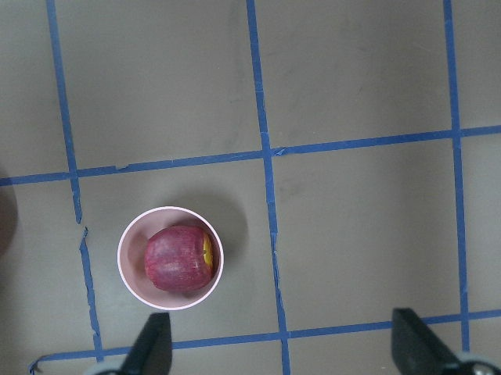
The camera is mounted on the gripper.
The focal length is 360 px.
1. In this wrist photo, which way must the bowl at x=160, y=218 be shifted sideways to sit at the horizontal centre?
Right
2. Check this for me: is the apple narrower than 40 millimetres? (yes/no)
No
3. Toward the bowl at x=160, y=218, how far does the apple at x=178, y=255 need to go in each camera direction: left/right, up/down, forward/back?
30 millimetres left / 37 millimetres up / 46 millimetres forward
